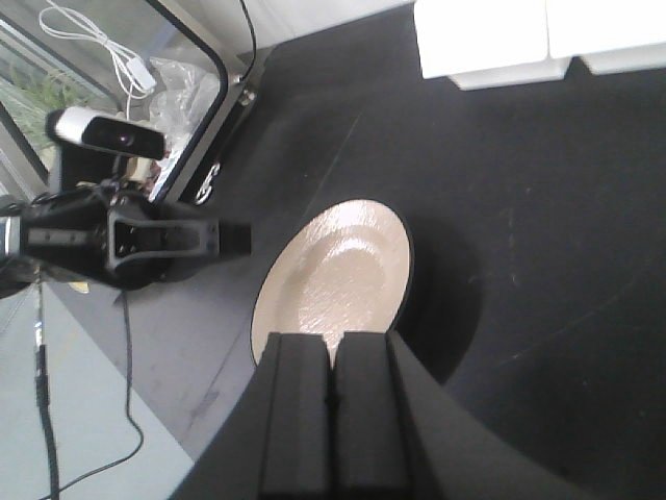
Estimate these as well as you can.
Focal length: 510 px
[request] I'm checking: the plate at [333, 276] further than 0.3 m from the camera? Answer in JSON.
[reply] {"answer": true}
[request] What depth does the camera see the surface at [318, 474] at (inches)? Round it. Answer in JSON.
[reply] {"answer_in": 3}
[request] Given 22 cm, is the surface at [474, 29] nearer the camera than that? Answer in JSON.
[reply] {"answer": false}
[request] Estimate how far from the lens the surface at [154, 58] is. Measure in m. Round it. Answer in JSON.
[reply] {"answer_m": 0.96}
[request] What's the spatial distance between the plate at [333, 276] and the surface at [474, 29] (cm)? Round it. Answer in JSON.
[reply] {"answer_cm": 30}
